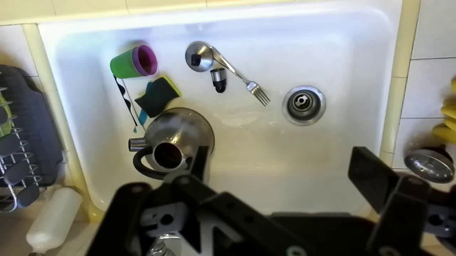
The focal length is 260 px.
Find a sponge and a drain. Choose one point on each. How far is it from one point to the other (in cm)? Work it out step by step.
Sponge: at (158, 95), depth ~ 72.3 cm
Drain: at (304, 105), depth ~ 69.5 cm
Difference in the image plane ~ 39.6 cm
Depth difference = 72.3 - 69.5 = 2.8 cm
Straight-line distance = sqrt(difference in the image plane**2 + depth difference**2) = sqrt(39.6**2 + 2.8**2) = 39.7 cm
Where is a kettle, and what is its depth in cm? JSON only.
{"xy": [185, 124], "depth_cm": 69.0}
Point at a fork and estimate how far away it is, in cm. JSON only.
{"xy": [249, 84], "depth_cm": 68.8}
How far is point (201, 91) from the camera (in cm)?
72.5
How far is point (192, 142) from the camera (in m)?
0.679
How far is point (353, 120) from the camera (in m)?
0.645
